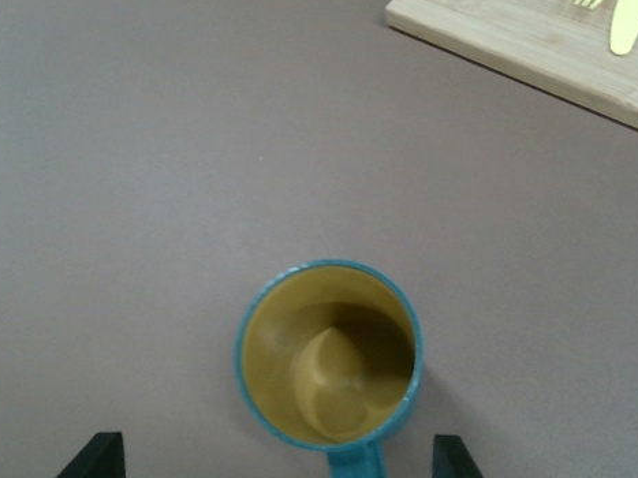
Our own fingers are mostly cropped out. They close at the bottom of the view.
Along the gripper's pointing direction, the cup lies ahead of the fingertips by 16.1cm.
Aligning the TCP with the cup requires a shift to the right.
